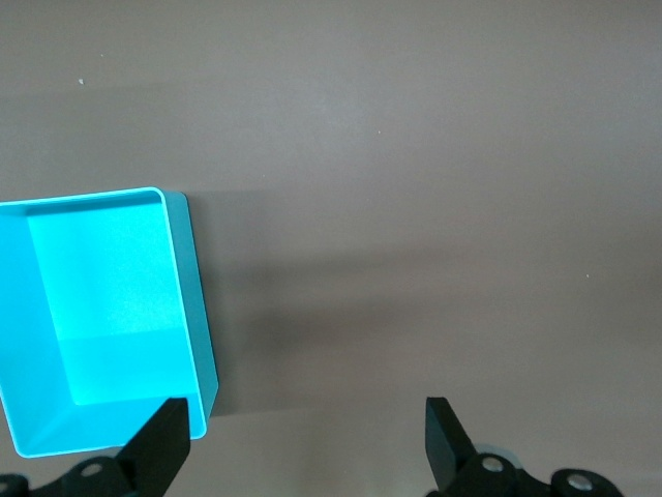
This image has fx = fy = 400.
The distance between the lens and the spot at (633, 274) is 23.2 in.
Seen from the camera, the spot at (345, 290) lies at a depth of 22.9 in.
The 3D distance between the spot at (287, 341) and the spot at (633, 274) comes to 20.6 in.
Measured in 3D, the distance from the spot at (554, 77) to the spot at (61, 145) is 26.3 in.
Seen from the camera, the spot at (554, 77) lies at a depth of 20.9 in.
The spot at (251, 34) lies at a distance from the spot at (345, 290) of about 14.3 in.
